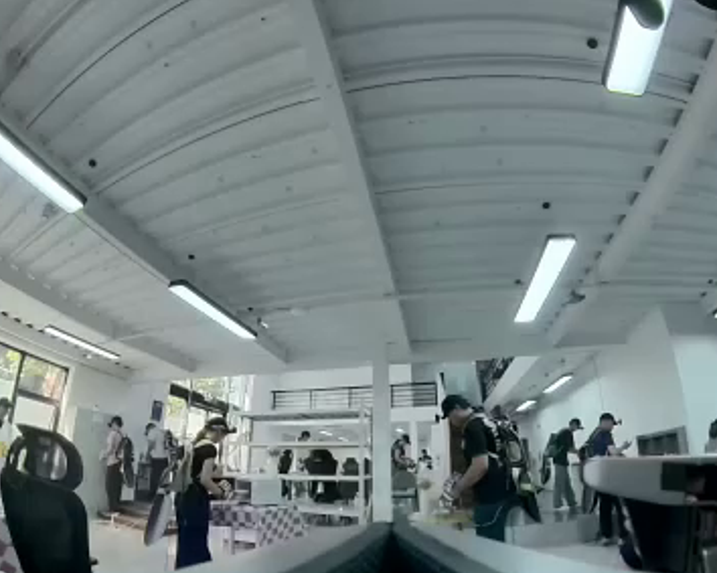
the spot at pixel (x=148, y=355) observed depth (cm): 398
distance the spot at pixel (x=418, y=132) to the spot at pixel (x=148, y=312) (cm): 350
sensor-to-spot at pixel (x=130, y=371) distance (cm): 452
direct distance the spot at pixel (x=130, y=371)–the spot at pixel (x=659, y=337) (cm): 786
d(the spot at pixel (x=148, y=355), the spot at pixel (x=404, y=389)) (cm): 398
